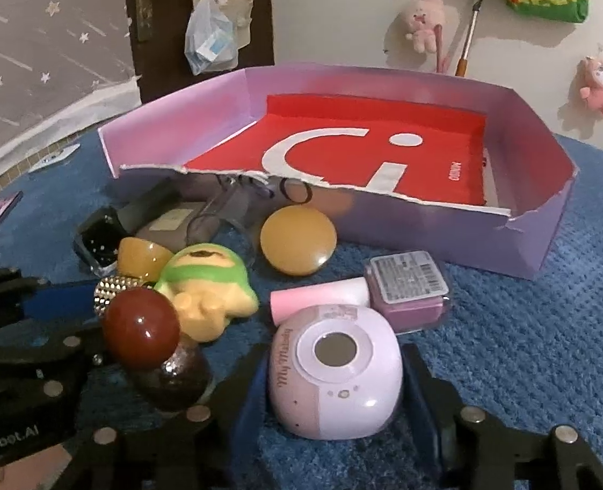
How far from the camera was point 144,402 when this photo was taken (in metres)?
0.12

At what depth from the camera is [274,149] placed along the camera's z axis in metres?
0.31

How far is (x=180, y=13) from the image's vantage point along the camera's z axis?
2.788ft

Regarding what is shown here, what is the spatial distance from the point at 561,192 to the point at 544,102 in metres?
1.34

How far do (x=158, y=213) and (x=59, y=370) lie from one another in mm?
127

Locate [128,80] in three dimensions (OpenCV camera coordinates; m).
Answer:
(-0.483, -0.454, 0.732)

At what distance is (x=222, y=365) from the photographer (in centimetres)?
13.0

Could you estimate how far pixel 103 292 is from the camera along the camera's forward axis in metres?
0.14

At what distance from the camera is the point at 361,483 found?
86 millimetres

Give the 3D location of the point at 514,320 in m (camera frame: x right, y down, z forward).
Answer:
(0.099, 0.034, 0.128)

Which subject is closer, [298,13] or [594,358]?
[594,358]

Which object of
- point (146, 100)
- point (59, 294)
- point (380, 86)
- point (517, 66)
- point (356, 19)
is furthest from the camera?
point (356, 19)

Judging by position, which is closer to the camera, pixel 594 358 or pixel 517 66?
pixel 594 358

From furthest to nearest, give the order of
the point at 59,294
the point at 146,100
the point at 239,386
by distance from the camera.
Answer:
1. the point at 146,100
2. the point at 59,294
3. the point at 239,386

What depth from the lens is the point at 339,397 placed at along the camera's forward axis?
8.8 centimetres

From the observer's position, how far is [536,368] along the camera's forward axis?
10.8cm

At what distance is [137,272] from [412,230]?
0.462 ft

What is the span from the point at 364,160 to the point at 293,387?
0.723ft

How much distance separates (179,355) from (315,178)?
180 millimetres

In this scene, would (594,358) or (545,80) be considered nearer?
(594,358)

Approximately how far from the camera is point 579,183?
0.783 ft

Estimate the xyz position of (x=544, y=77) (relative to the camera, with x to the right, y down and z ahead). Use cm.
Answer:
(93.3, -69.4, 91.4)

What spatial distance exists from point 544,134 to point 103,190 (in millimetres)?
376
